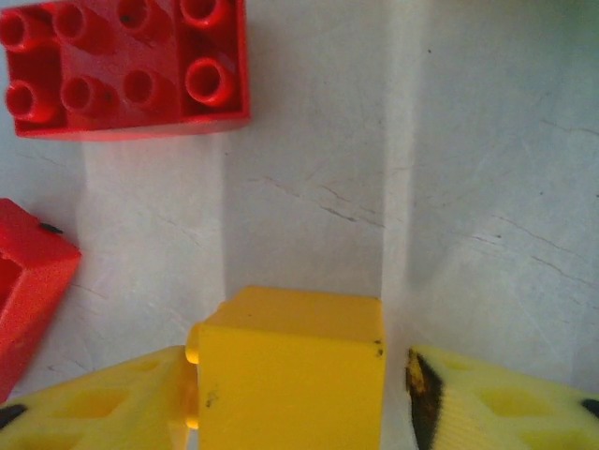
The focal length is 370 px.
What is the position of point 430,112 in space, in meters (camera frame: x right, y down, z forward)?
(0.034, -0.029, 0.093)

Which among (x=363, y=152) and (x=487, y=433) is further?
(x=363, y=152)

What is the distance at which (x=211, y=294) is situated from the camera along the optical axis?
0.110 m

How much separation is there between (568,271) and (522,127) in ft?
0.123

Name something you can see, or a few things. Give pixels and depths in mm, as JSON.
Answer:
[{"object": "yellow lego", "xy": [290, 376], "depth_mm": 74}]

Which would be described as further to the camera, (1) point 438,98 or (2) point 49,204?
(2) point 49,204

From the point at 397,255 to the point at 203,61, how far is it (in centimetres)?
6.7

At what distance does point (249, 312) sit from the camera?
0.086 m

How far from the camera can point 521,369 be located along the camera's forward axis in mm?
95

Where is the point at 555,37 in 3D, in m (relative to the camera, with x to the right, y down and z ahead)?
(0.061, -0.045, 0.086)

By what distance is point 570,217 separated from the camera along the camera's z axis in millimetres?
89

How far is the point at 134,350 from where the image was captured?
11.7 cm

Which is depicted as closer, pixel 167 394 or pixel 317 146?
pixel 167 394

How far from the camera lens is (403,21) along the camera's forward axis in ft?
0.301

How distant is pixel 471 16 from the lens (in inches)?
3.50

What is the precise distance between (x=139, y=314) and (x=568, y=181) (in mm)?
124

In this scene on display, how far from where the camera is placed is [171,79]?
84 millimetres

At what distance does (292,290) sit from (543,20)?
9.1 cm
